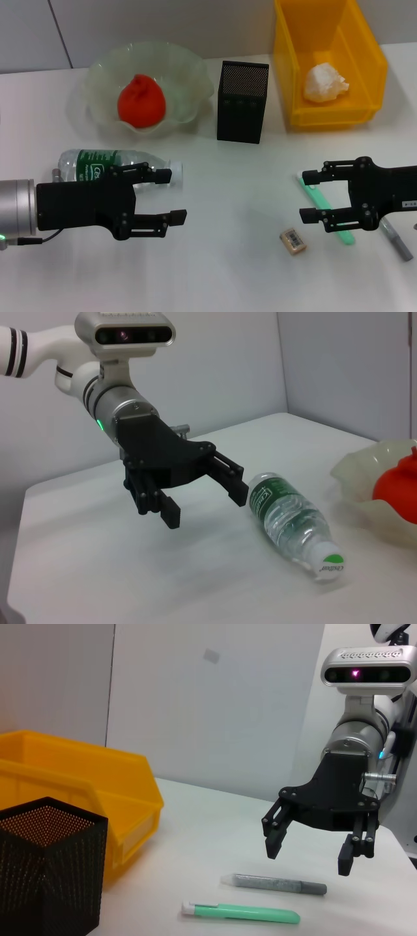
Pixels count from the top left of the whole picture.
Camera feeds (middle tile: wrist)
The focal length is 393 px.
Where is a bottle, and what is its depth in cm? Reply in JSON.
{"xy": [289, 520], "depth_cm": 41.0}
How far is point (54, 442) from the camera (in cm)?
82.4
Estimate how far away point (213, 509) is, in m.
0.571
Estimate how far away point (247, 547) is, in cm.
46.9
